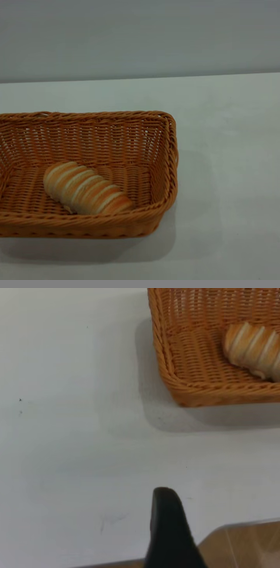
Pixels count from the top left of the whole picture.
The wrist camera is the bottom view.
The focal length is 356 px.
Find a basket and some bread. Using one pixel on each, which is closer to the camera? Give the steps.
Basket: pixel (197, 387), depth ≈ 40.4 cm
Bread: pixel (254, 347), depth ≈ 47.1 cm
Comparison: 40.4 < 47.1
Closer: basket
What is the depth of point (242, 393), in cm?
40.1
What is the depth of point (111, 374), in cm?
53.2
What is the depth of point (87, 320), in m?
0.581
